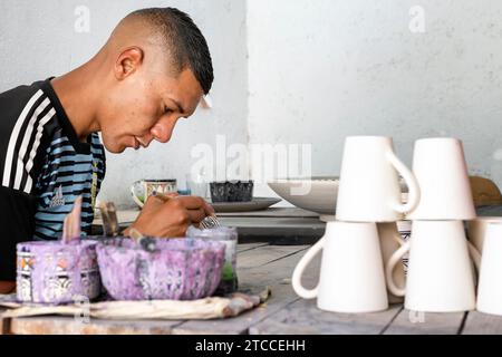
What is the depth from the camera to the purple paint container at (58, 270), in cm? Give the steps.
Opposite edges: (16, 270), (99, 270)
Real size across the view ~ 10.4 cm
Size in pixels = 99 - 16 = 83 px
Focal length ~ 770 px
Depth = focal length * real size / size in pixels = 770 * 10.4 / 83 = 96.5 cm
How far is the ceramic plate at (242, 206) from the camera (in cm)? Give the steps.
Opposite edges: (214, 209), (281, 200)
Real size across the view ~ 20.9 cm
Size in pixels = sqrt((281 - 214)**2 + (209 - 200)**2) = 68 px
Depth = focal length * real size / size in pixels = 770 * 20.9 / 68 = 236.7 cm
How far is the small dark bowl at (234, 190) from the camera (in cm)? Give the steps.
Opposite edges: (209, 191), (253, 190)
Real size across the view ~ 13.7 cm
Size in pixels = sqrt((253 - 209)**2 + (191 - 190)**2) = 44 px
Depth = focal length * real size / size in pixels = 770 * 13.7 / 44 = 239.8 cm
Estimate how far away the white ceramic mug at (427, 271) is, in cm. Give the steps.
Opposite edges: (430, 220), (430, 312)
Real size across the view ~ 11.6 cm
Size in pixels = 312 - 220 = 92 px
Depth = focal length * real size / size in pixels = 770 * 11.6 / 92 = 97.1 cm
